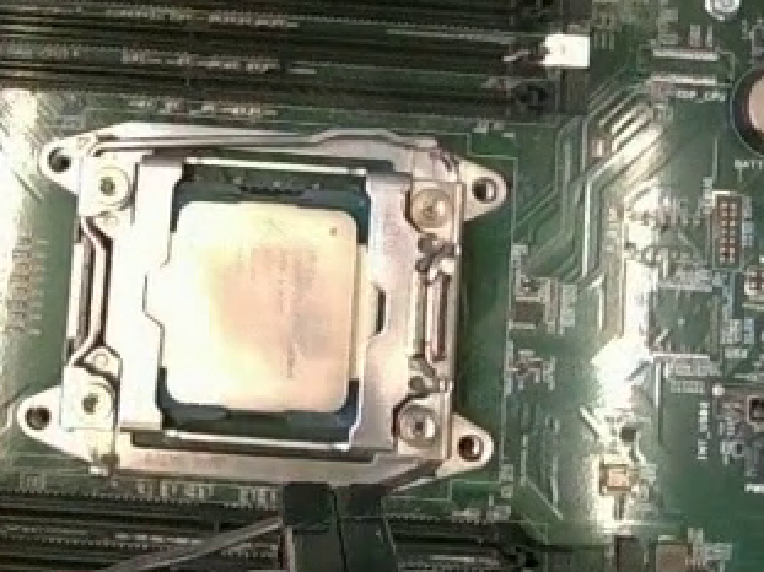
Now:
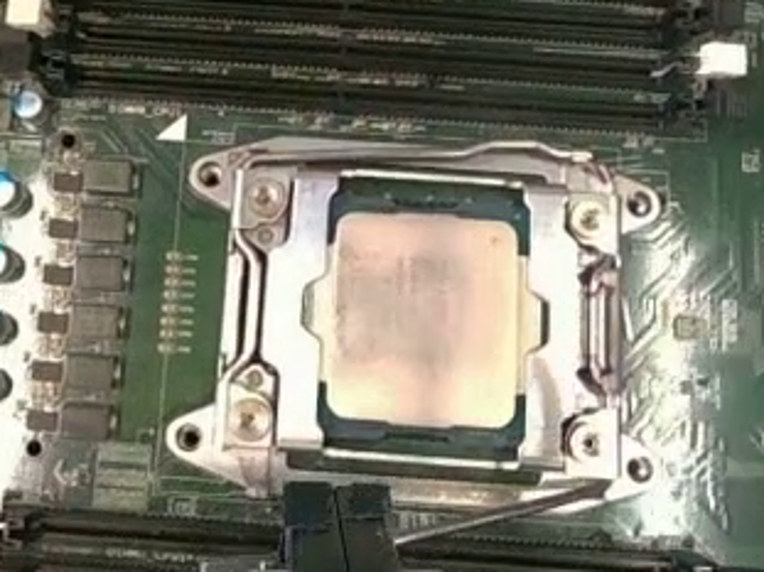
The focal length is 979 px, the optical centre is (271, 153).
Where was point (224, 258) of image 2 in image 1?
[71, 245]
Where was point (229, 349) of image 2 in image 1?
[75, 333]
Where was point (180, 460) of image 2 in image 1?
[30, 438]
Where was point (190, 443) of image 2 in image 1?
[39, 422]
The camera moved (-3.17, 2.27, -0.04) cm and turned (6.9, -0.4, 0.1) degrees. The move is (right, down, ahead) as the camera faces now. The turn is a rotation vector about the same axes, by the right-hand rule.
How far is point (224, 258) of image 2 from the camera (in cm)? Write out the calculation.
Match in image 1: (71, 245)
Lens distortion: small
Without the rotation = (71, 245) rotated by (-6.9, 0.4, -0.1) degrees = (75, 366)
Disparity in x = 75 − 224 = -149 px
Pixels from centre = 75 − 271 = -196 px
Depth = (focal length × move right − pixels from centre × move ahead) / disparity = (979 × (-3.17) − (-196) × (-0.04)) / (-149) = (-3103.43 − 7.84) / (-149) = -3111.27 / (-149) = 20.9 cm
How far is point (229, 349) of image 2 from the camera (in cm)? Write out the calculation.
Match in image 1: (75, 333)
Lens distortion: small
Without the rotation = (75, 333) rotated by (-6.9, 0.4, -0.1) degrees = (77, 458)
Disparity in x = 77 − 229 = -152 px
Pixels from centre = 77 − 271 = -194 px
Depth = (focal length × move right − pixels from centre × move ahead) / disparity = (979 × (-3.17) − (-194) × (-0.04)) / (-152) = (-3103.43 − 7.76) / (-152) = -3111.19 / (-152) = 20.5 cm
